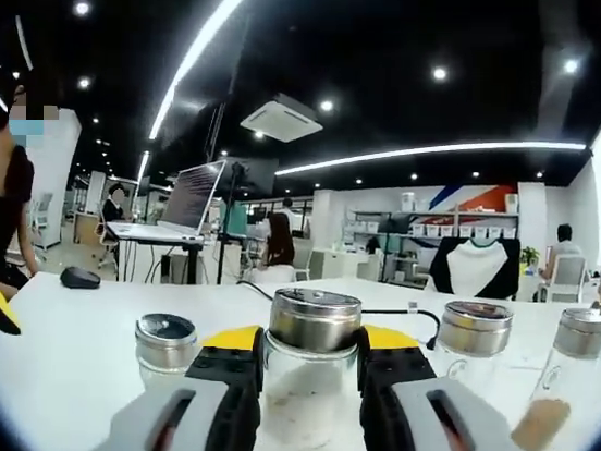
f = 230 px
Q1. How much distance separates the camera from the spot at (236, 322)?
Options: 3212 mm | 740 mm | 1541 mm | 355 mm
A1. 355 mm

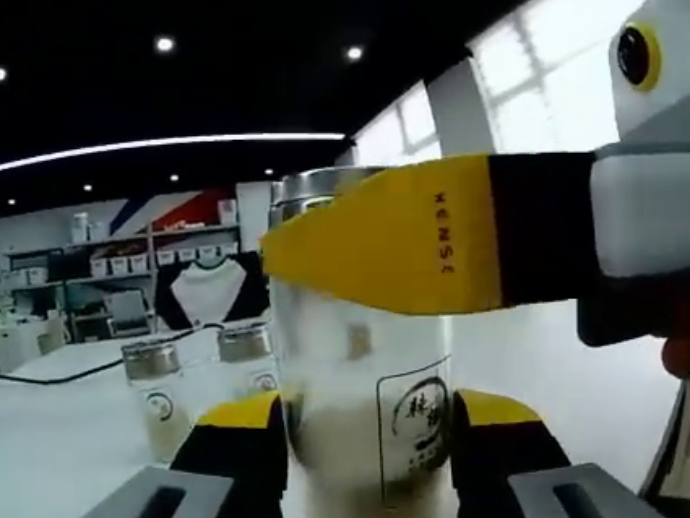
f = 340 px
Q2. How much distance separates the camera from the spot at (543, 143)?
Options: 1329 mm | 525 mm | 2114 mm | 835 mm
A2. 2114 mm

